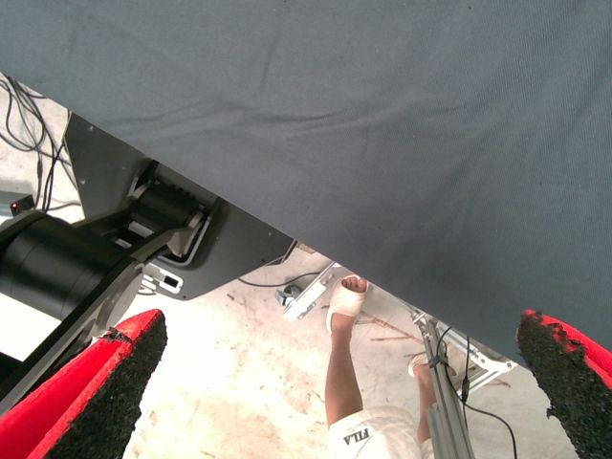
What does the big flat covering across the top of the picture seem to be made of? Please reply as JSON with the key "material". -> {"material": "fabric"}
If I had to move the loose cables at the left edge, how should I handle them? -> Gather them gently and untangle them without tugging, so that nothing they are connected to gets pulled loose.
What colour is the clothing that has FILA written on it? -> The clothing with FILA on it is white.
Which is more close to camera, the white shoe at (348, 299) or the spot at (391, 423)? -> The spot at (391, 423).
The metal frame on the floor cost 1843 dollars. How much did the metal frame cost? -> The metal frame cost 1843 dollars.
